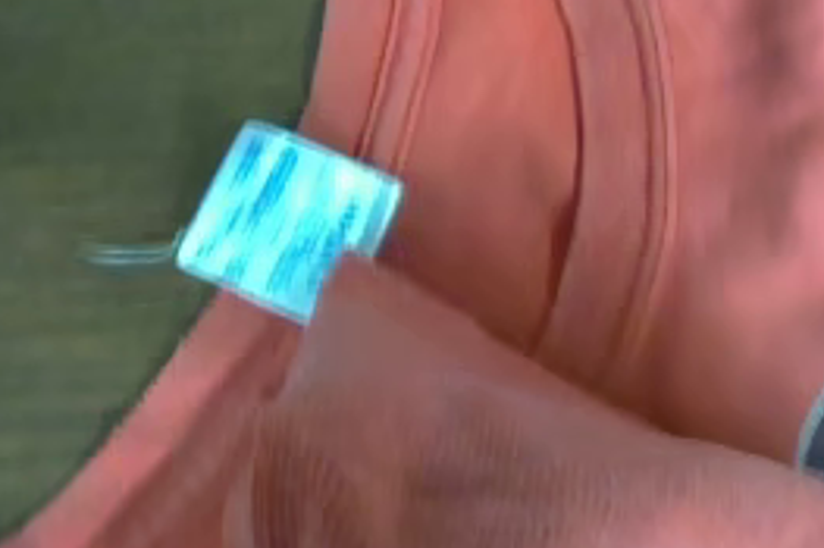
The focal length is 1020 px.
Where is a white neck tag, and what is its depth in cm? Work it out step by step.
Position in the image: (292, 205)
Endpoints: (253, 303), (323, 149)
Size in pixels = sqrt((323 - 253)^2 + (303 - 149)^2) = 169 px
Real size ≈ 3.3 cm
Depth = focal length * real size / size in pixels = 1020 * 3.3 / 169 = 19.9 cm
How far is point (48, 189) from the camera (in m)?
0.210
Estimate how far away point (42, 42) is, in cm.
21.6
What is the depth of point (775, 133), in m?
0.210
